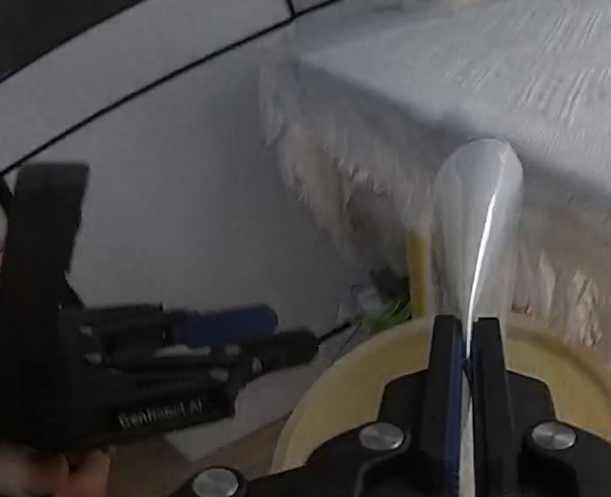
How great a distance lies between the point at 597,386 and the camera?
281 mm

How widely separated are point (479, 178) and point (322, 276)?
87.9 centimetres

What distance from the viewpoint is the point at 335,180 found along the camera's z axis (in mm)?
860

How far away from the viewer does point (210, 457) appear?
1.106m

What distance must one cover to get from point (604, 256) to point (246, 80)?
70.8 centimetres

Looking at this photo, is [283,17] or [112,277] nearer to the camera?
[283,17]

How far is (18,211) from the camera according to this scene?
0.567 feet

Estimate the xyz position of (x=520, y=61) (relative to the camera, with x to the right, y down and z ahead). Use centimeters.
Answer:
(15.5, -13.9, 35.2)

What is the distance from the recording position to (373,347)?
1.230 feet

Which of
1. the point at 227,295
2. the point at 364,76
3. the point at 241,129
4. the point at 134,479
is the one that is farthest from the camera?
the point at 134,479

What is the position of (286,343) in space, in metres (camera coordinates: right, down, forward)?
(-0.010, 0.045, 0.254)

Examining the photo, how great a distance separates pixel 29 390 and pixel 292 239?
2.663 ft

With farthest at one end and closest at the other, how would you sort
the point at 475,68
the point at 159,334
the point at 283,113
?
1. the point at 283,113
2. the point at 475,68
3. the point at 159,334

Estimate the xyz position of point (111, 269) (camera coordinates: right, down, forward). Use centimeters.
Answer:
(-34.9, 4.4, 90.2)

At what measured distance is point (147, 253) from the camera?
90.9 centimetres

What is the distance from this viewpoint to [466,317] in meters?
0.121

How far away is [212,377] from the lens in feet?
0.666

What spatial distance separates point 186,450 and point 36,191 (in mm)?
1045

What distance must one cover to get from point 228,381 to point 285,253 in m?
0.787

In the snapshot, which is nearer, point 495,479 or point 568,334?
point 495,479

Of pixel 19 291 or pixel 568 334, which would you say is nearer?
pixel 19 291

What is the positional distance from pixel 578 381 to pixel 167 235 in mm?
741

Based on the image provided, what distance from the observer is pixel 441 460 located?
0.256ft
